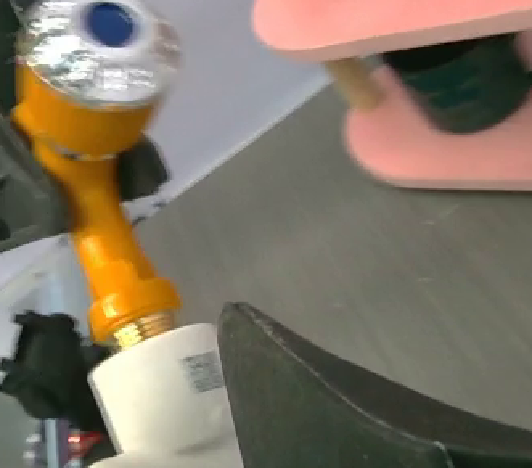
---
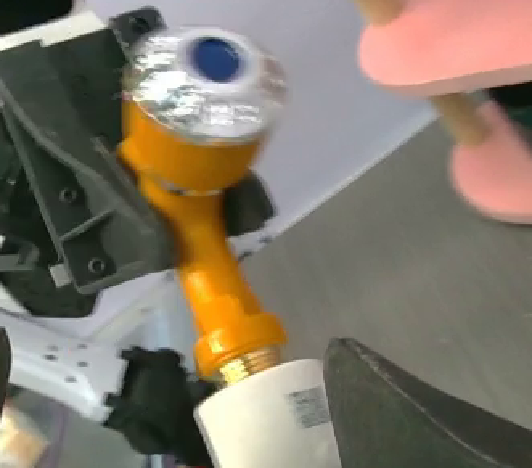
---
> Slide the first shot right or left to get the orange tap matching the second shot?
right
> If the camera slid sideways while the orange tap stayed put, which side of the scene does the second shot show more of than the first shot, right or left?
left
